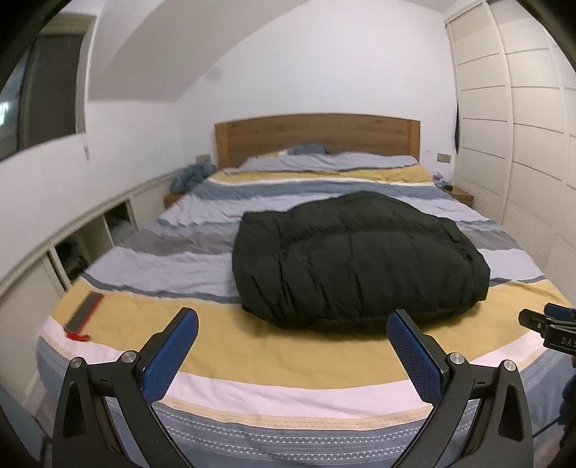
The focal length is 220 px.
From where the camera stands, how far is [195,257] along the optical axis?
597 millimetres

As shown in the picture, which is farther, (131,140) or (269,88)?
(269,88)

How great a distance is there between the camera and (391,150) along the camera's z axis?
161.9 centimetres

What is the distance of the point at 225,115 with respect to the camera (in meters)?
1.684

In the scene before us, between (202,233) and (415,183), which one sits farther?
(415,183)

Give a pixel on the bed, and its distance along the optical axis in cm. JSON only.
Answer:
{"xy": [273, 345], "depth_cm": 34.0}

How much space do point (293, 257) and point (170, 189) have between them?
1847 millimetres

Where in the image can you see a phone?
(84, 315)

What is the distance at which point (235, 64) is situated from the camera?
56.74 inches

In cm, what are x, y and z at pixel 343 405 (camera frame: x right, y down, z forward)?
(6.7, 20.9, 22.9)

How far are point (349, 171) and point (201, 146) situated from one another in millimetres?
1397

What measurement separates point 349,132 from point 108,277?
71.94 inches

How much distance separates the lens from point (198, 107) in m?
1.655

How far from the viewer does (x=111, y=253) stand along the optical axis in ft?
1.950

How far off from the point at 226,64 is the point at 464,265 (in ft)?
7.220

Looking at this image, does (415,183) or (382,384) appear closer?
(382,384)

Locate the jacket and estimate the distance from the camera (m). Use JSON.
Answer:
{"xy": [356, 259], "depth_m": 0.325}

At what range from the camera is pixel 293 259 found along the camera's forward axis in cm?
34.7

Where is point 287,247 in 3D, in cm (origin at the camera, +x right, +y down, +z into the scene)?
(-0.9, 0.5, 39.0)

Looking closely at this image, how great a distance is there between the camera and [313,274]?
0.325 m
